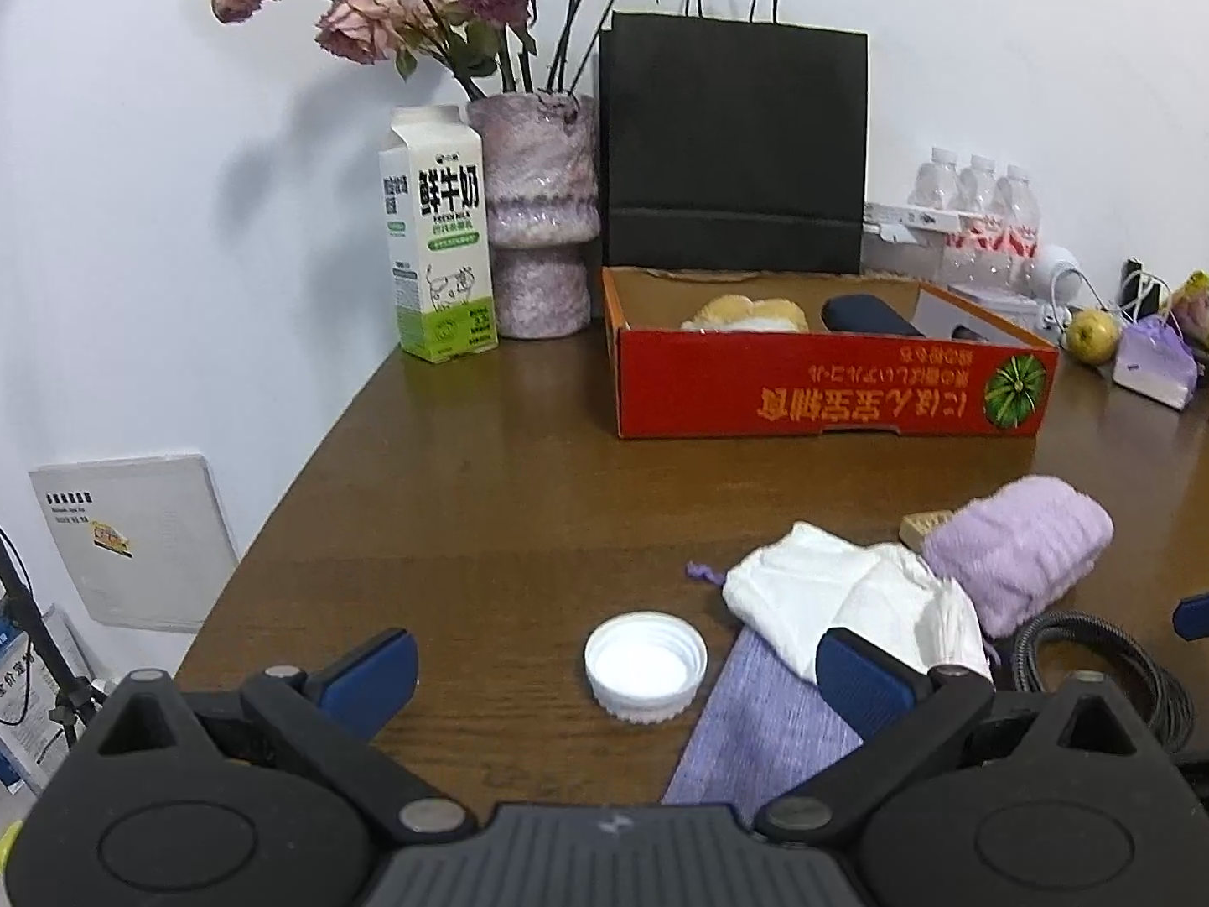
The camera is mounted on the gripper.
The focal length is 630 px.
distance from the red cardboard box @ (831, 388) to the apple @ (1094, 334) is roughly 0.472 metres
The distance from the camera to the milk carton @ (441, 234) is 0.498 metres.
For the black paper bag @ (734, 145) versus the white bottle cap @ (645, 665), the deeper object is the black paper bag.
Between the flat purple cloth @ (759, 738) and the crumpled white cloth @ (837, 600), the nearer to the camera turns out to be the flat purple cloth.
